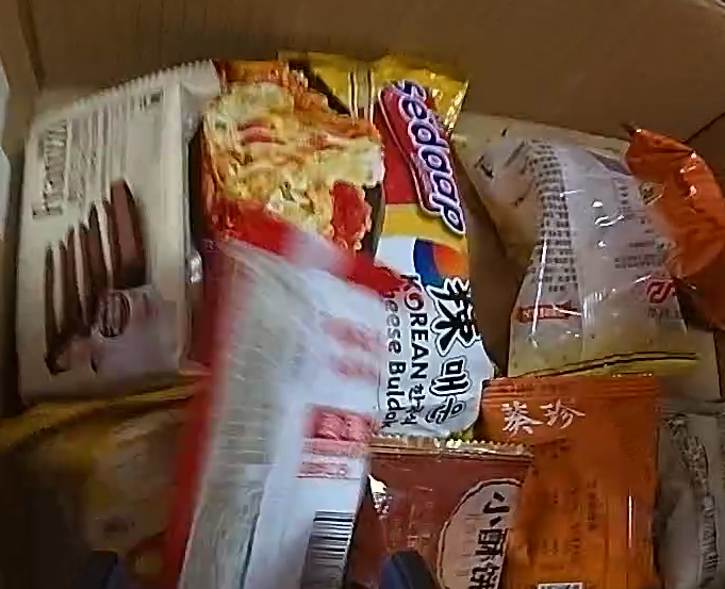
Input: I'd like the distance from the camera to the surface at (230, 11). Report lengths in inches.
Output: approximately 8.2in
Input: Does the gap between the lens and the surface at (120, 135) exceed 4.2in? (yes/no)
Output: yes
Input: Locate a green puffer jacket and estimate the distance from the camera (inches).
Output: I can't spot any green puffer jacket.
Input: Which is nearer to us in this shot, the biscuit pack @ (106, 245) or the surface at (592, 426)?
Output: the biscuit pack @ (106, 245)
